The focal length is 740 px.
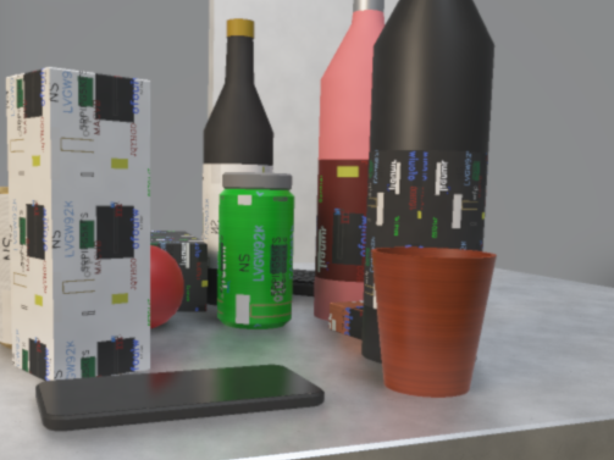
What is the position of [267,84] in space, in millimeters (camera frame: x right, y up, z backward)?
(-105, 385, -1997)

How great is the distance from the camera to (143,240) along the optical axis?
49.1cm

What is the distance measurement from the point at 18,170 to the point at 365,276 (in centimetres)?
25.6

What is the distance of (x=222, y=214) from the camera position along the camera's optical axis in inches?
26.08

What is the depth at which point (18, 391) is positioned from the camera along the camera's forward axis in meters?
0.44

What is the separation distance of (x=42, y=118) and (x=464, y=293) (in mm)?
276

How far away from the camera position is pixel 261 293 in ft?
2.14

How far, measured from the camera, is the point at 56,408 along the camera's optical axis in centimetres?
38.1

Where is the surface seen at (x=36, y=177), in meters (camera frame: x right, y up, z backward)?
(-0.169, 0.033, -0.461)

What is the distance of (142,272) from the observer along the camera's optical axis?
0.49 metres

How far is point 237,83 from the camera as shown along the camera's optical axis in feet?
2.59

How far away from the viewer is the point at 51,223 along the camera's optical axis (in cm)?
44.7

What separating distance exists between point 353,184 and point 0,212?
311 mm

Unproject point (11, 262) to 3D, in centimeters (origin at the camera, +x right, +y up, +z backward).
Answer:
(-19.9, -2.2, -49.4)

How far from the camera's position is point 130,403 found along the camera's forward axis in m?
0.39
